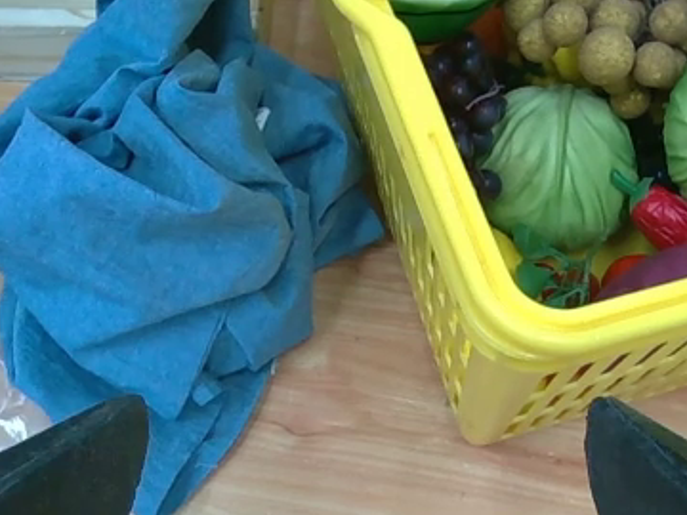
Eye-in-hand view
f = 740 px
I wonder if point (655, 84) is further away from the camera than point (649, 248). no
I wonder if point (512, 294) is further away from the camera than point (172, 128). no
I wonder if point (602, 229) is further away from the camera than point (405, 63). yes
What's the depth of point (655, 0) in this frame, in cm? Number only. 41.0
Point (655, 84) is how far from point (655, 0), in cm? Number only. 6.4
